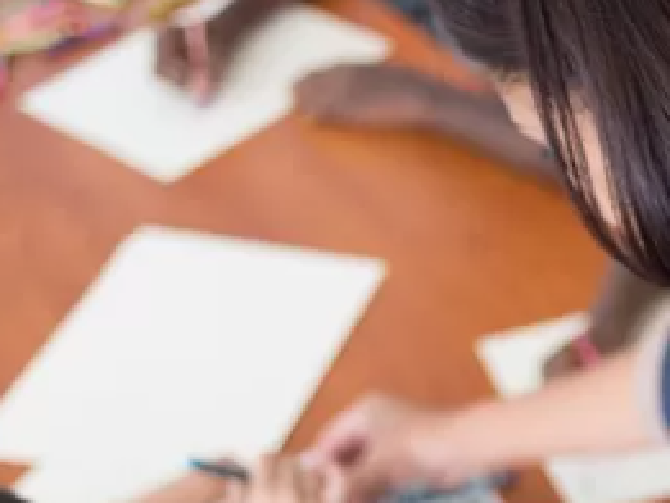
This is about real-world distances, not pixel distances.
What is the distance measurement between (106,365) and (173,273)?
135mm

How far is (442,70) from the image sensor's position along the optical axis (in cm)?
178

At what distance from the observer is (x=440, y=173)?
1621 mm

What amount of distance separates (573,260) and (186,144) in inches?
18.4

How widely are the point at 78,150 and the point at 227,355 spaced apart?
39cm

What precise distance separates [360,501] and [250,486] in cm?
11

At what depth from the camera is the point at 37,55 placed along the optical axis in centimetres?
187

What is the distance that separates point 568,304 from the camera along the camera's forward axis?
1440 millimetres

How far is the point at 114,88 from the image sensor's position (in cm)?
180

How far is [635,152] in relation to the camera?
717mm

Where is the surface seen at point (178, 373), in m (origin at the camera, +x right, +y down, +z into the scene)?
(-0.14, 0.11, 1.42)

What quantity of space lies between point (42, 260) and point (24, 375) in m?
0.17

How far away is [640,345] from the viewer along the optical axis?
1248 mm

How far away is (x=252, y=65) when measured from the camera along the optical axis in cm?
182

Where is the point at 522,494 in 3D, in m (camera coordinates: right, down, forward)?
(0.15, 0.20, 1.25)

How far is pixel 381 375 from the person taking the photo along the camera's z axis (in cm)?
138

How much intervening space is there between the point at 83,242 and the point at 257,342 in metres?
0.25

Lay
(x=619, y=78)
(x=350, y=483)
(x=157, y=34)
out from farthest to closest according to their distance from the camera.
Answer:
(x=157, y=34) → (x=350, y=483) → (x=619, y=78)

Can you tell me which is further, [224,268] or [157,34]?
[157,34]

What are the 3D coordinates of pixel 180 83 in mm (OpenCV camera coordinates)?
(-174, -192, 1770)

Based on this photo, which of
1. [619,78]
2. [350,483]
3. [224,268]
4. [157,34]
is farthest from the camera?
[157,34]

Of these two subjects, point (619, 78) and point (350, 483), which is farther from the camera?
point (350, 483)
